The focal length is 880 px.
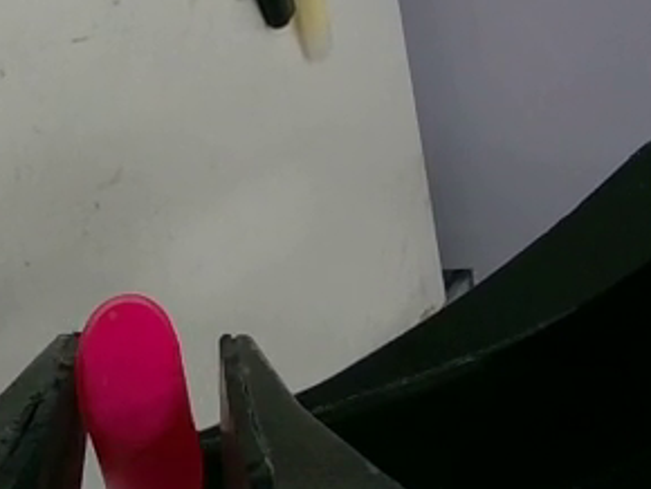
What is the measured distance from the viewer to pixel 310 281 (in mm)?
521

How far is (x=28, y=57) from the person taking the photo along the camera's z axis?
12.17 inches

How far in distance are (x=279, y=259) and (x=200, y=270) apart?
0.080m

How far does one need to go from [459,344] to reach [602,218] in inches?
1.37

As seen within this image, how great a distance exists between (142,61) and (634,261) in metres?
0.268

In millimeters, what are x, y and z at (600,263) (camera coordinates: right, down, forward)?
(48, 3, 163)

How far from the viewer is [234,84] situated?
448 mm

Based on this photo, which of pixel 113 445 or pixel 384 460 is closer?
pixel 113 445

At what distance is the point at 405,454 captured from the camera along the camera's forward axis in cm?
17.9

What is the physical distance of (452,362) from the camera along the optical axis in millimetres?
169

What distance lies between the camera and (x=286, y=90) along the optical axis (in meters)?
0.503

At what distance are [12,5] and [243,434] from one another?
249 mm

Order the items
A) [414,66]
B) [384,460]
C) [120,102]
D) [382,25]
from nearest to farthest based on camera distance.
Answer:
[384,460], [120,102], [382,25], [414,66]

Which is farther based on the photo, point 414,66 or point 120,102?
point 414,66

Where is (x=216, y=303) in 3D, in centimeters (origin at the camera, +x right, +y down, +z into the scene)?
(-5.4, 2.9, 42.5)

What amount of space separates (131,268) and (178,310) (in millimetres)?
40

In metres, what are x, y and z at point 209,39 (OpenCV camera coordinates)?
(-0.058, -0.102, 0.428)

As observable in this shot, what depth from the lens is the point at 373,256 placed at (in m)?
0.615

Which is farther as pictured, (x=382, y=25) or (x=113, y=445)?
(x=382, y=25)

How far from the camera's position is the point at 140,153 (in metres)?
0.372

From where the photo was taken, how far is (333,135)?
1.844 ft

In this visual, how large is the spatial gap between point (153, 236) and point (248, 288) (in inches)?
3.35

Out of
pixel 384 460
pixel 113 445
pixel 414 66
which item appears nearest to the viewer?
pixel 113 445
